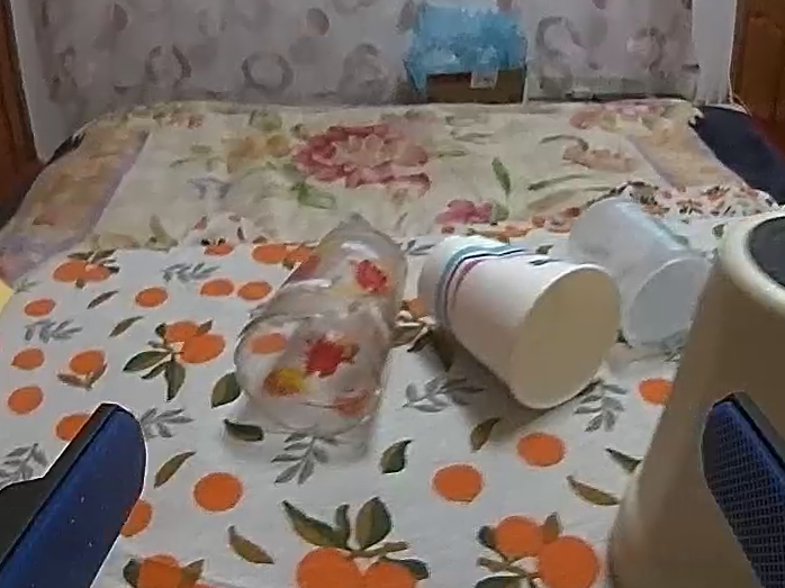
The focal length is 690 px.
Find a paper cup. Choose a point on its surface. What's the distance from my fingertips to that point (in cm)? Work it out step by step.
Where the fingertips would meet: at (425, 392), depth ≈ 13.1 cm
Paper cup: at (542, 320), depth ≈ 29.0 cm
Forward = object depth − fingertip depth = 29.0 − 13.1 = 15.9 cm
Right of the fingertips ≈ 4.9 cm
Down from the fingertips ≈ 1.2 cm
Distance = √(forward² + right² + down²) = √(15.9² + 4.9² + 1.2²) = 16.7 cm
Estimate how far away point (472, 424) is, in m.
0.305
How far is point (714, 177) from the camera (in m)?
1.234
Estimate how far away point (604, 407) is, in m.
0.312
